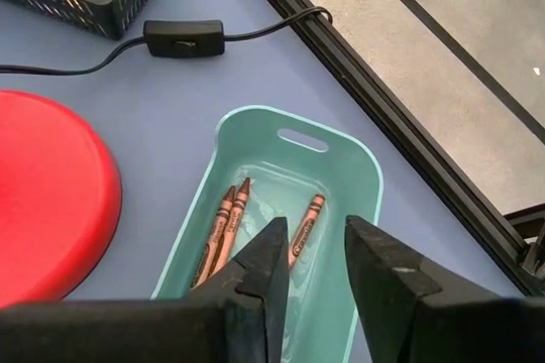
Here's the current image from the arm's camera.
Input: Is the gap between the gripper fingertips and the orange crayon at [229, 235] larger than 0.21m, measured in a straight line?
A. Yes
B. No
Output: B.
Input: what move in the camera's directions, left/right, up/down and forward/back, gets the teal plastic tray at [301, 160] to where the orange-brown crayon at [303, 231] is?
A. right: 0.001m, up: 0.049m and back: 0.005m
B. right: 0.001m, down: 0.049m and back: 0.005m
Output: B.
